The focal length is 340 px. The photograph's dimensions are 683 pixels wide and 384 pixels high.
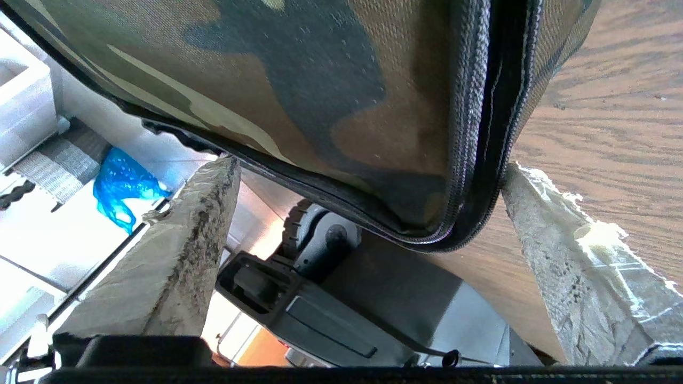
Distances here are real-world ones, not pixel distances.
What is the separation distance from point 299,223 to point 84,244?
4.826 ft

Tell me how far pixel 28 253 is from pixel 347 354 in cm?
164.8

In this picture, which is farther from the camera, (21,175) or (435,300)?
(21,175)

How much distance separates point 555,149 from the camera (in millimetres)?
290

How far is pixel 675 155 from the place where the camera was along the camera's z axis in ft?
0.783

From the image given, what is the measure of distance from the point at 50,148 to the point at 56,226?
32.8cm

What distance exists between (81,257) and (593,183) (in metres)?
1.924

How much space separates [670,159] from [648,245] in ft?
0.374

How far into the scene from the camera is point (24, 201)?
51.85 inches

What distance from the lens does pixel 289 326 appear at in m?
0.435

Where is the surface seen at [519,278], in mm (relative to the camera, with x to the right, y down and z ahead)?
(260, 123, 496)

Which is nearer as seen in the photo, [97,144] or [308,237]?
[308,237]

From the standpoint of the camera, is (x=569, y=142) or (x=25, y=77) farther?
(x=25, y=77)

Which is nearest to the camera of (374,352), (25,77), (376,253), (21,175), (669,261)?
(669,261)

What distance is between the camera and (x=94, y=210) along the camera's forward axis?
149.9 centimetres

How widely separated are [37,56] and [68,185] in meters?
0.891

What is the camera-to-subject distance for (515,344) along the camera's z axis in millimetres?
558

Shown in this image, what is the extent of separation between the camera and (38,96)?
29.87 inches

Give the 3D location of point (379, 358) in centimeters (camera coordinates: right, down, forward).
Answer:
(4.6, 20.2, 42.0)

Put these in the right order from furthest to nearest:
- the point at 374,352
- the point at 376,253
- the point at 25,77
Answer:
the point at 25,77
the point at 376,253
the point at 374,352

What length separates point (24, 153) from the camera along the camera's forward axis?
51.16 inches

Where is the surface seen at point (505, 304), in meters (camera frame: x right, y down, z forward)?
(0.285, 0.192, 0.594)

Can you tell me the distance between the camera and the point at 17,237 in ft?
4.486
